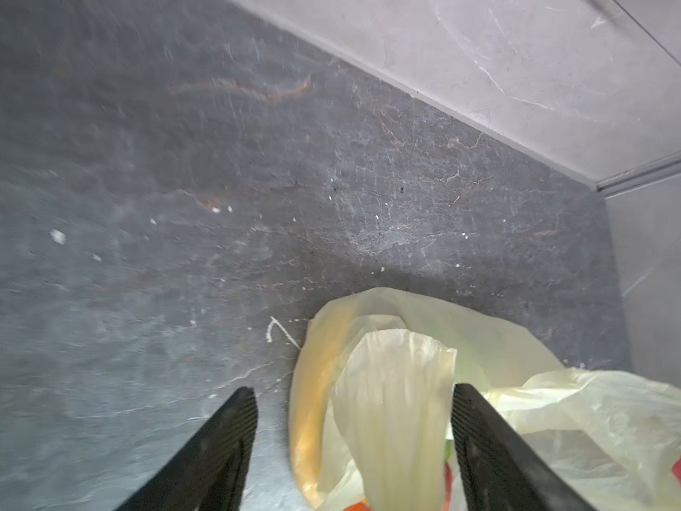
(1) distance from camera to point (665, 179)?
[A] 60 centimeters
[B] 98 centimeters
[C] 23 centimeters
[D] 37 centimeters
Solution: A
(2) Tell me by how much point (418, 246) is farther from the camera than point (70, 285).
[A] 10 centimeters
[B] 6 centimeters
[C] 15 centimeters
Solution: C
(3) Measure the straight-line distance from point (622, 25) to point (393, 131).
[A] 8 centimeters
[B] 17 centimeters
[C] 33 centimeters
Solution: C
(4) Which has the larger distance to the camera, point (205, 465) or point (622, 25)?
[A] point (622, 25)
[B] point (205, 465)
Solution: A
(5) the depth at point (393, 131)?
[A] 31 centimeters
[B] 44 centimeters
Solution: B
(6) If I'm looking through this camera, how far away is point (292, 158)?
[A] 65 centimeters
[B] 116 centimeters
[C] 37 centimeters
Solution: C
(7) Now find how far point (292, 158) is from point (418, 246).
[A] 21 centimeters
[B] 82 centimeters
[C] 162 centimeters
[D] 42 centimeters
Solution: A
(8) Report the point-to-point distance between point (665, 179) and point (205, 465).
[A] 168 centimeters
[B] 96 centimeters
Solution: B
